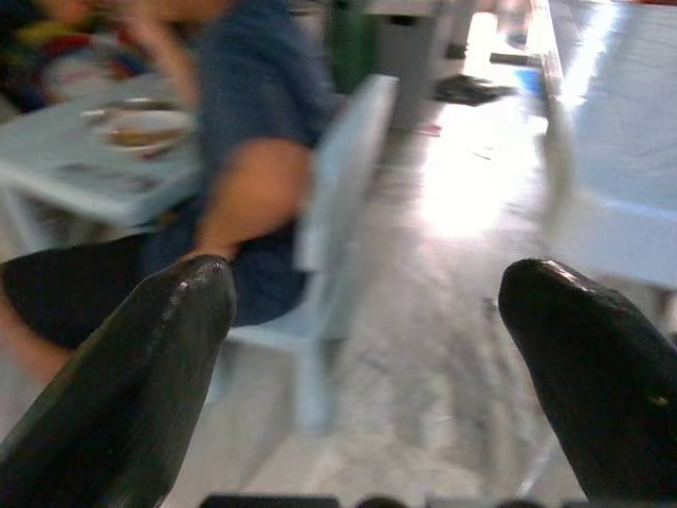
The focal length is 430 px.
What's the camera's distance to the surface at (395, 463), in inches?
approx. 34.3 in

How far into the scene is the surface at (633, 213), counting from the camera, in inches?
approx. 9.0 in

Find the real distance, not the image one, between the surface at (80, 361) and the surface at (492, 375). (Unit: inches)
approx. 42.4 in

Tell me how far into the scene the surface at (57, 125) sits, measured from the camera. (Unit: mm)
approx. 876 mm

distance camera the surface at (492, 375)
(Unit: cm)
approx. 102.4 cm

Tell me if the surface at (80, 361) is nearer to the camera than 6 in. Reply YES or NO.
YES

